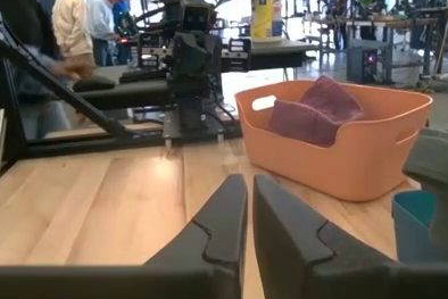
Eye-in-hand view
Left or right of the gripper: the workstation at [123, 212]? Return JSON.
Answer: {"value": "left"}
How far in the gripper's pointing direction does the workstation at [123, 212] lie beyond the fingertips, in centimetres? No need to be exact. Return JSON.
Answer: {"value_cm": 34}
